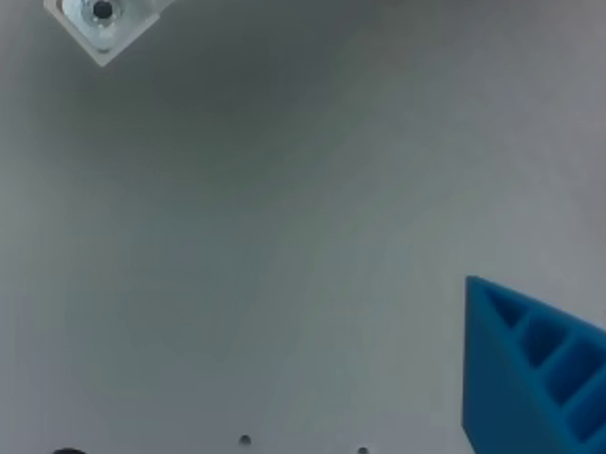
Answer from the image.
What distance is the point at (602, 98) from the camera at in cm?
35.0
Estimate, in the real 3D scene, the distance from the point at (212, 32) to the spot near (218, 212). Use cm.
5.2
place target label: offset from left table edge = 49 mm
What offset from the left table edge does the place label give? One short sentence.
The label gives an offset of 49 mm from the left table edge.
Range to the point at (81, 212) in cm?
34.9
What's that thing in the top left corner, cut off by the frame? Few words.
Clear or pale fitting with dark centre
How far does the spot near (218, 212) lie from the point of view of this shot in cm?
35.3
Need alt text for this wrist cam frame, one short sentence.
A mostly bare grey surface with a few parts visible around the edges of the frame.
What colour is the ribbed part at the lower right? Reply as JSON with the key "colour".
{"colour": "blue"}
